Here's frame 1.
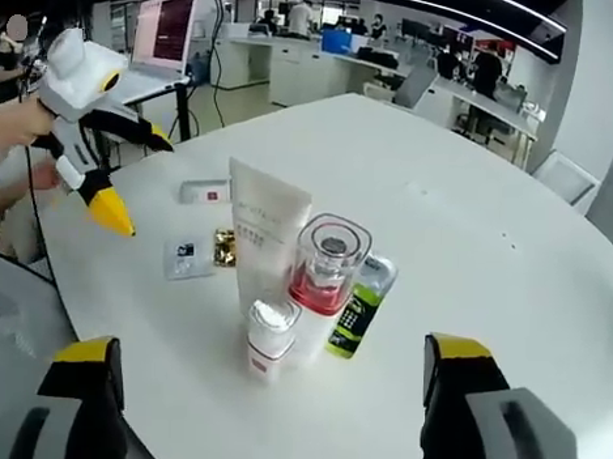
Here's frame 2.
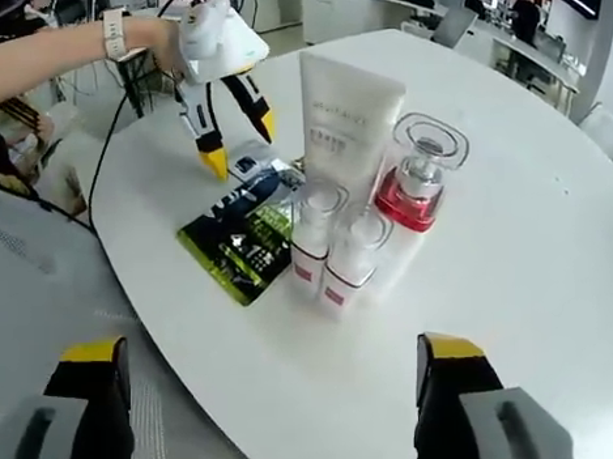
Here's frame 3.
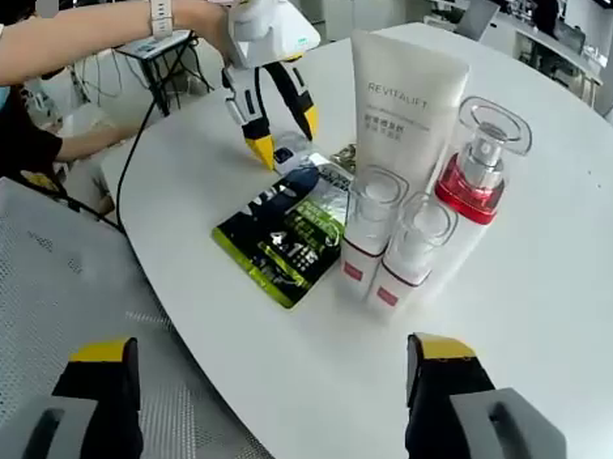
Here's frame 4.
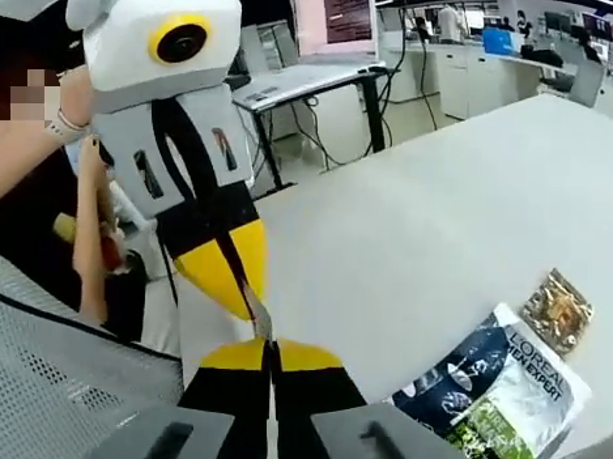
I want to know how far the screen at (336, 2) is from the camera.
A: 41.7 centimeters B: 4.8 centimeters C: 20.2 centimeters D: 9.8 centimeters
A: 41.7 centimeters
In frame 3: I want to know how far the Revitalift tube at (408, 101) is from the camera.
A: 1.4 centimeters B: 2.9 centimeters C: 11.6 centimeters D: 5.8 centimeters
C: 11.6 centimeters
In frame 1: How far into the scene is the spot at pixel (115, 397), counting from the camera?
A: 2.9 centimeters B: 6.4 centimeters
B: 6.4 centimeters
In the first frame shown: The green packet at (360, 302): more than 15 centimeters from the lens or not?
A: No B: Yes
B: Yes
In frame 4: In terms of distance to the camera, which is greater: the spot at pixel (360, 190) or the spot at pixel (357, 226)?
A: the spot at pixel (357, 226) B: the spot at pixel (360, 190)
B: the spot at pixel (360, 190)
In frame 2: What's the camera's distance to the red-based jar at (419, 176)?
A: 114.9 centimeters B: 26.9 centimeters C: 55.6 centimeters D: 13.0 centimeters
D: 13.0 centimeters
